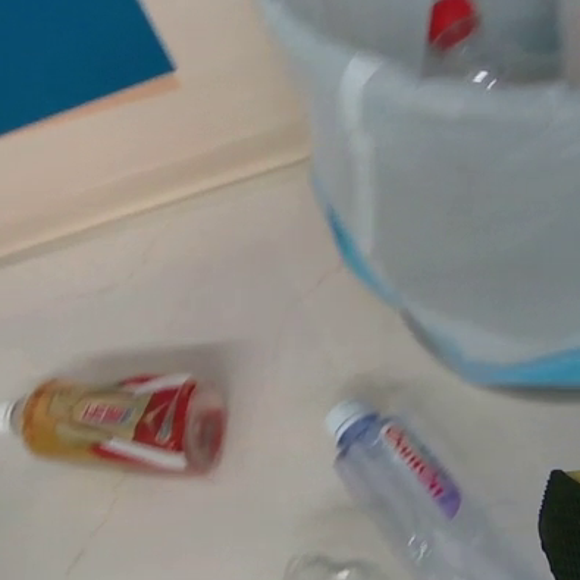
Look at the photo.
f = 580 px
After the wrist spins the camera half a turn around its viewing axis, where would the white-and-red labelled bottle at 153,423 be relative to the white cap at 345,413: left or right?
right

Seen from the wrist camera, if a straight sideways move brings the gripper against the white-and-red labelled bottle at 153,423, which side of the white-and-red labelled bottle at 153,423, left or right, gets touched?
right

